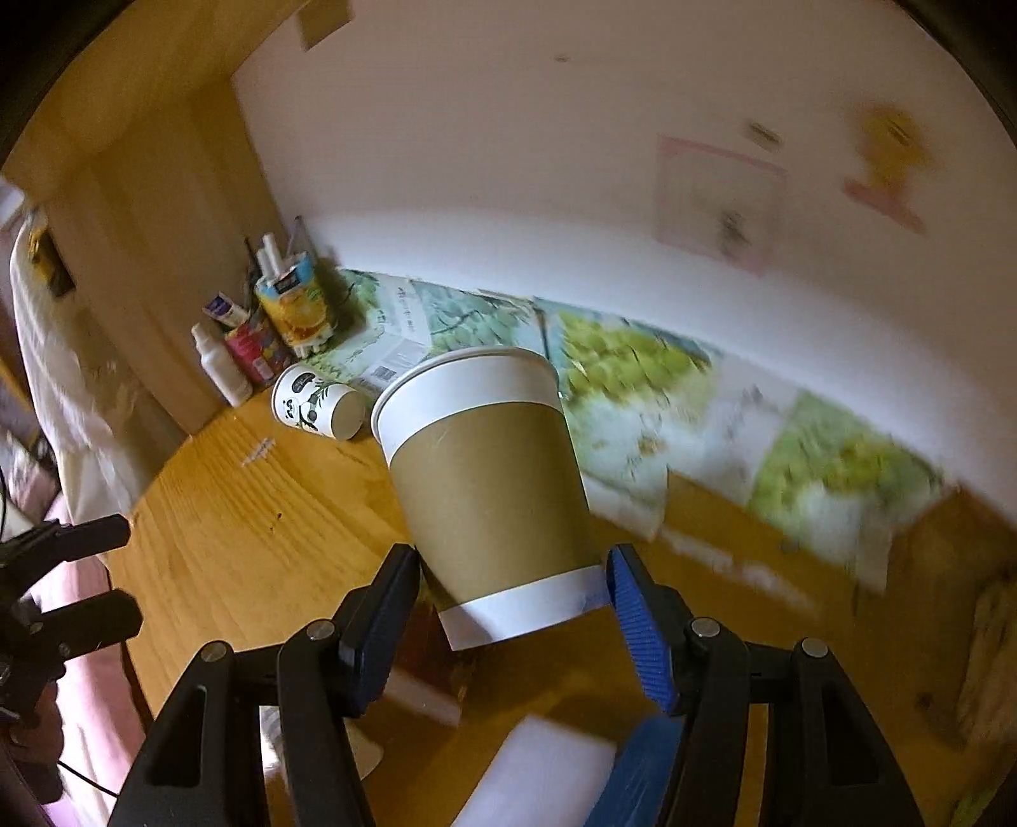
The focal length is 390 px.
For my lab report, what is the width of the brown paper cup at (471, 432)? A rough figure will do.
2 inches.
